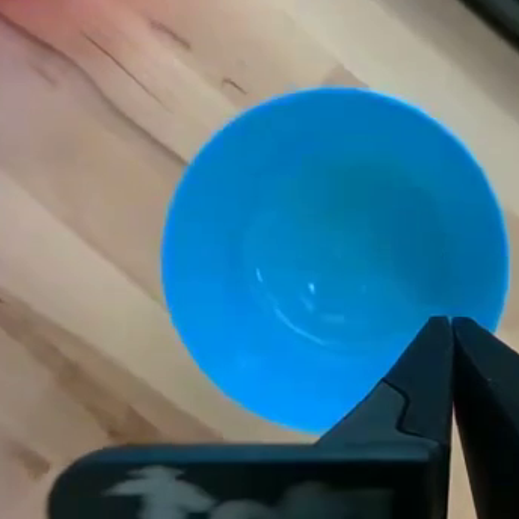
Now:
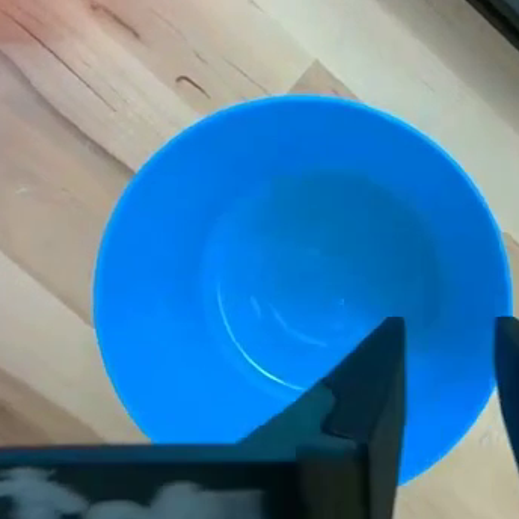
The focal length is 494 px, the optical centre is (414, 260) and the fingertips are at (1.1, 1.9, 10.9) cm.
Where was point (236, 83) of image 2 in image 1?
[270, 83]
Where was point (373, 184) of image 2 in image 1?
[390, 164]
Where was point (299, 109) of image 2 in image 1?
[323, 102]
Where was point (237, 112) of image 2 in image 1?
[270, 106]
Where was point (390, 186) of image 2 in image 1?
[404, 164]
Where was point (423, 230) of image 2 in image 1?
[433, 204]
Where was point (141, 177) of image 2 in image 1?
[192, 167]
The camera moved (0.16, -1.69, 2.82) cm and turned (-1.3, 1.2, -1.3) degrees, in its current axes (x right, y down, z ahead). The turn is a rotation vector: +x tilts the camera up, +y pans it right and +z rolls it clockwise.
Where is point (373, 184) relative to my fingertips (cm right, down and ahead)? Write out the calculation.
Match in image 1: (390, 164)
Lens distortion: small
With the camera's turn undone = (390, 164) rotated by (1.3, -1.2, 1.3) degrees = (382, 152)
Shift in y = 152 - 184 = -32 px
Pixels from centre = 152 - 260 = -108 px
Depth = (focal length · move down - pixels from centre · move ahead) / shift = (494 · (-1.69) - (-108) · 2.82) / (-32) = (-834.86 - (-304.56)) / (-32) = -530.3 / (-32) = 16.6 cm
Right of the camera = (x - centre x) · depth / focal length = (373 - 414) · 16.6 / 494 = -1.4 cm
Down from the camera = (y - centre y) · depth / focal length = (184 - 260) · 16.6 / 494 = -2.6 cm
From the fingertips = (right, down, depth) - fingertips = (-1.4, -2.6, 16.6) - (1.1, 1.9, 10.9) = (-2.5, -4.5, 5.7) cm
If I closed now, would that point be between the fingertips? no
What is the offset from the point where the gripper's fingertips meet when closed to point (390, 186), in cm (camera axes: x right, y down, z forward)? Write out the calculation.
Match in image 1: (404, 164)
Lens distortion: small
With the camera's turn undone = (404, 164) rotated by (1.3, -1.2, 1.3) degrees = (396, 152)
Shift in y = 152 - 186 = -34 px
Pixels from centre = 152 - 260 = -108 px
Depth = (focal length · move down - pixels from centre · move ahead) / shift = (494 · (-1.69) - (-108) · 2.82) / (-34) = (-834.86 - (-304.56)) / (-34) = -530.3 / (-34) = 15.6 cm
Right of the camera = (x - centre x) · depth / focal length = (390 - 414) · 15.6 / 494 = -0.8 cm
Down from the camera = (y - centre y) · depth / focal length = (186 - 260) · 15.6 / 494 = -2.3 cm
From the fingertips = (right, down, depth) - fingertips = (-0.8, -2.3, 15.6) - (1.1, 1.9, 10.9) = (-1.9, -4.2, 4.7) cm
If I closed now, would that point be between the fingertips? no
